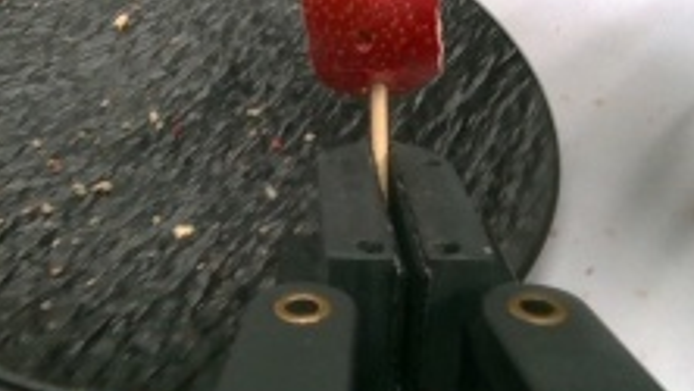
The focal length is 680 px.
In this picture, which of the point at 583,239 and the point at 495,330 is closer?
the point at 495,330

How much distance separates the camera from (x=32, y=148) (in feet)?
0.579

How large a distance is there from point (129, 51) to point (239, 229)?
0.077 meters

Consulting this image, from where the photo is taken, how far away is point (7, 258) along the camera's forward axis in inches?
5.90

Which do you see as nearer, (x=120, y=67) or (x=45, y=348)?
(x=45, y=348)

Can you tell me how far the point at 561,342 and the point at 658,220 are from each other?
17.2 centimetres

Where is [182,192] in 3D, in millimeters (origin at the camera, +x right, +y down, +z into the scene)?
(-44, -1, 179)

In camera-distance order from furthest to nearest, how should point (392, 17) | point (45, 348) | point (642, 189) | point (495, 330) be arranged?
point (642, 189)
point (45, 348)
point (392, 17)
point (495, 330)

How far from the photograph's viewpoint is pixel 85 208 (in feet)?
0.551

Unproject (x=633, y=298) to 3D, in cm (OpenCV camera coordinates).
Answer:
(8.1, 2.9, 19.9)

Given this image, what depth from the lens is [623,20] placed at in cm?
30.1

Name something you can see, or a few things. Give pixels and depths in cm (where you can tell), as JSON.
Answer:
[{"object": "plate", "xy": [35, 148], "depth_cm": 17.7}, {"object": "pale stick", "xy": [376, 120]}]

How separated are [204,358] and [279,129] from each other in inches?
3.24

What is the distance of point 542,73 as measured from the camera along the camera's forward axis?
26.3 cm

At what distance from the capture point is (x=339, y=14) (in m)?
0.092

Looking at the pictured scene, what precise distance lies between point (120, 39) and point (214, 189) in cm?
6.9

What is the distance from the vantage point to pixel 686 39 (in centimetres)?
30.0

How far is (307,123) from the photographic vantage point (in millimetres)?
206
